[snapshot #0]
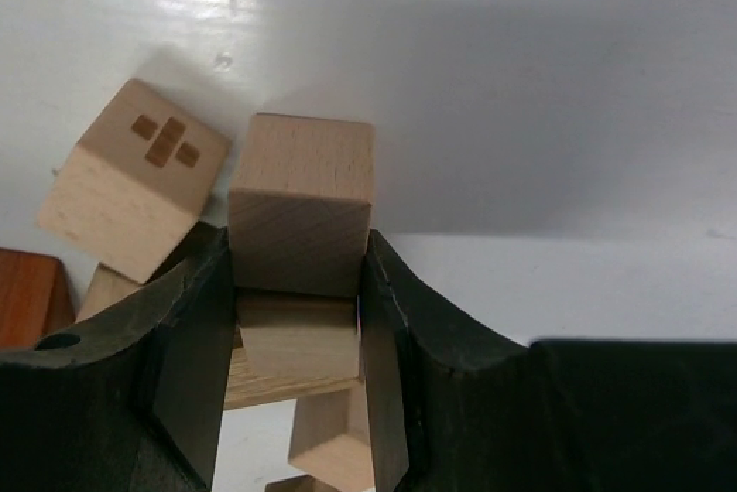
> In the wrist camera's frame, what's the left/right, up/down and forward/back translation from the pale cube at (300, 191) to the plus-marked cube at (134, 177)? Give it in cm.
Left 3.4 centimetres, up 0.3 centimetres and forward 0.1 centimetres
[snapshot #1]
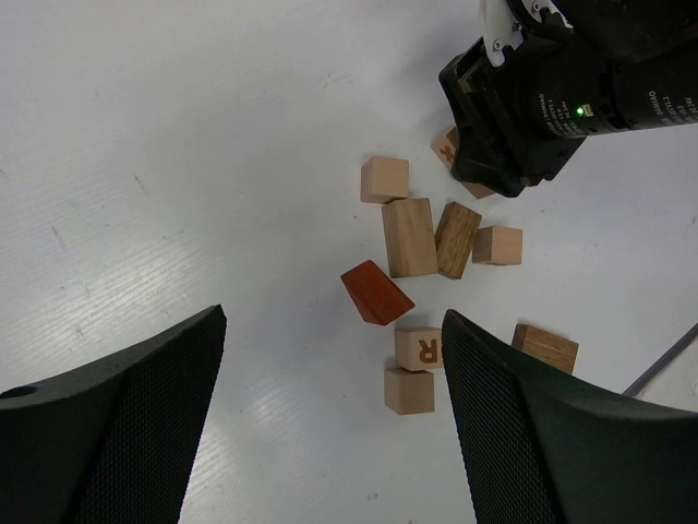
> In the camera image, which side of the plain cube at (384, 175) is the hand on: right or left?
Left
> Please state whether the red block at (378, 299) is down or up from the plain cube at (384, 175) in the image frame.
Down
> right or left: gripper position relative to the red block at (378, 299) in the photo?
Left
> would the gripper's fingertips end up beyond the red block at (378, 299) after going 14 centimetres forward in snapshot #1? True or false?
True
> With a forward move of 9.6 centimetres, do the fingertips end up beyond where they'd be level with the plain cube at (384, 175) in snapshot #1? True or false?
False
